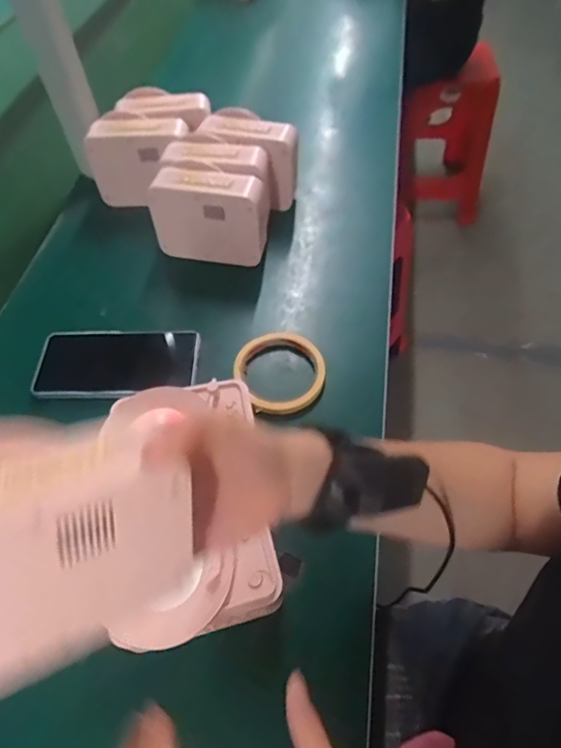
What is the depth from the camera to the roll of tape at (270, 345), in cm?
49.2
